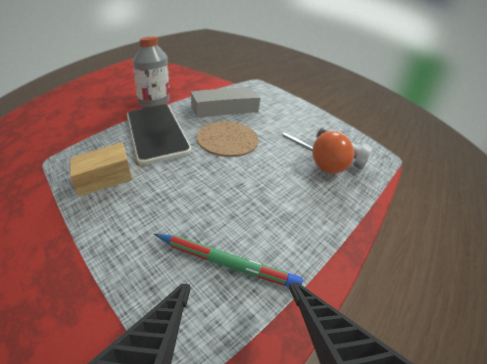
Getting the TCP in line with the coaster at (227,139) takes eight millimetres to the left and one hundred fourteen millimetres up.
I need to move sideways to line up with the spot at (40,237), and the move is two hundred seventeen millimetres to the left.
The side-to-side move that centers the gripper on the driver bit at (297,141) is ninety-six millimetres to the right.
